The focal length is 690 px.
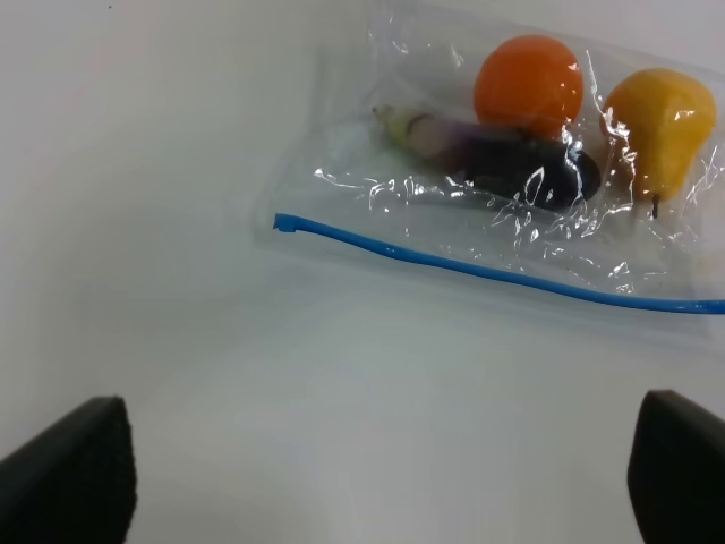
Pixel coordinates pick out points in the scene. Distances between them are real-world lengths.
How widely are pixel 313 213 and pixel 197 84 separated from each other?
17.9cm

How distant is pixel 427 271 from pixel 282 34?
0.965 ft

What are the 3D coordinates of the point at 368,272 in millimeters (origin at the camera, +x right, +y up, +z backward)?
(5, -3, -475)

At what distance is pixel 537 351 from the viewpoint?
437mm

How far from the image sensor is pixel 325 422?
16.04 inches

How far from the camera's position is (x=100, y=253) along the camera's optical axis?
482 mm

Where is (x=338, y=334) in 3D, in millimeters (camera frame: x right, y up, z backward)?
(-15, -43, -444)

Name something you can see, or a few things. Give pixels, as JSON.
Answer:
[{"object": "bag", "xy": [385, 183]}]

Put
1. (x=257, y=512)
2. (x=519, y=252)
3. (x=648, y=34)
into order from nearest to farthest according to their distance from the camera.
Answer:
(x=257, y=512)
(x=519, y=252)
(x=648, y=34)

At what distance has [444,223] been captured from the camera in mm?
501

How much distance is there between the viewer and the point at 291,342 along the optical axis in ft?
1.444

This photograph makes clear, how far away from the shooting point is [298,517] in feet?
1.225

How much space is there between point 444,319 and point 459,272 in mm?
41

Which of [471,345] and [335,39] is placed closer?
[471,345]

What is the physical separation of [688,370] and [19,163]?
1.628 feet

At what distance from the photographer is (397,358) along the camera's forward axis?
434mm

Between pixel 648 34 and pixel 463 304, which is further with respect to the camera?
pixel 648 34

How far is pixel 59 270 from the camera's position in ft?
1.553
